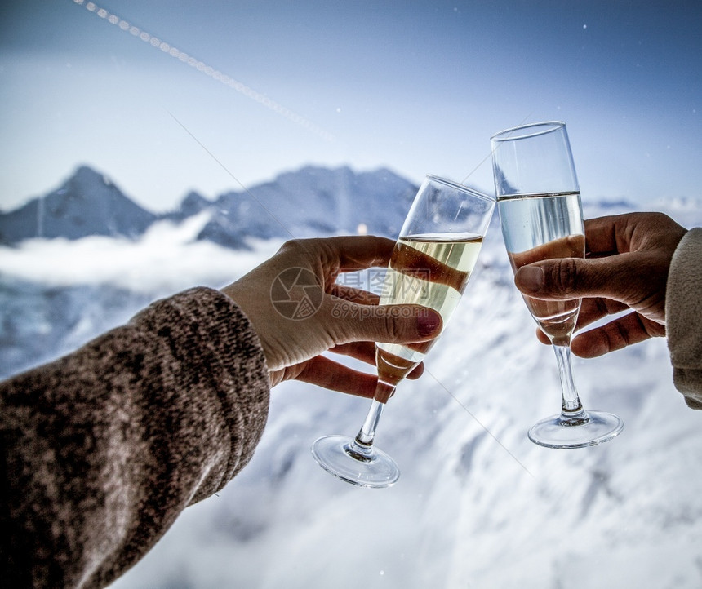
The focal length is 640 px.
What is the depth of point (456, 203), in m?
0.384
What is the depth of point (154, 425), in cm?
27.5
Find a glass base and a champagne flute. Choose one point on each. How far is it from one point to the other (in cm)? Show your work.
Glass base: at (576, 430), depth ≈ 39.0 cm
Champagne flute: at (540, 238), depth ≈ 38.9 cm
Difference across the image ≈ 11.9 cm
Depth difference = 39.0 − 38.9 = 0.1 cm
Distance = √(difference across the image² + depth difference²) = √(11.9² + 0.1²) = 11.9 cm
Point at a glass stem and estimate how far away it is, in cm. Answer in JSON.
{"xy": [568, 385], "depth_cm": 41.3}
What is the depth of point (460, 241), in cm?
38.5
